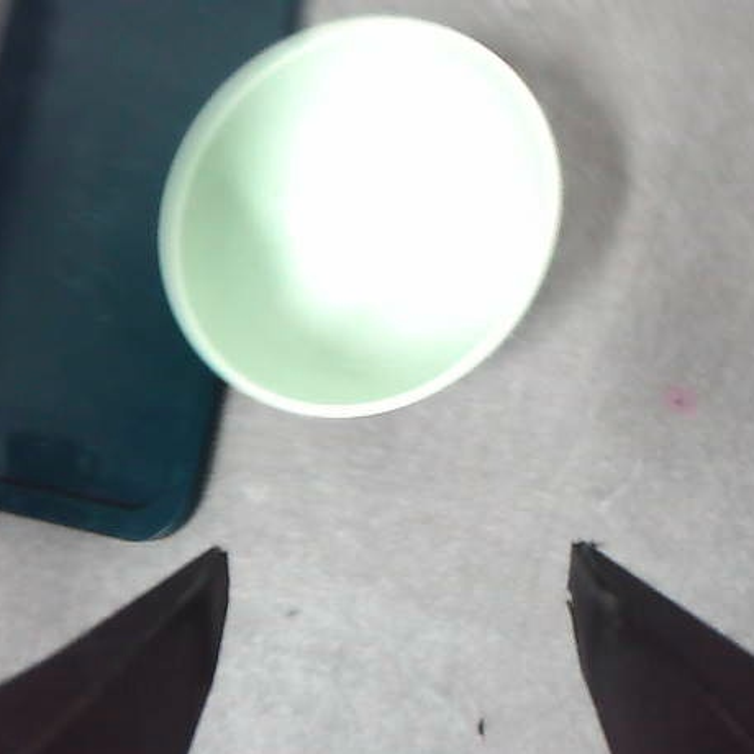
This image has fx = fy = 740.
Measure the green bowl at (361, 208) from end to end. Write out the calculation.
True size ~ 14.1 cm
Opposite edges: (210, 364), (507, 67)
Size in the image = sqrt((507 - 210)**2 + (364 - 67)**2) = 420 px
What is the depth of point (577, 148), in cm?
28.2
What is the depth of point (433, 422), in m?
0.284
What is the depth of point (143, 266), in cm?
32.3
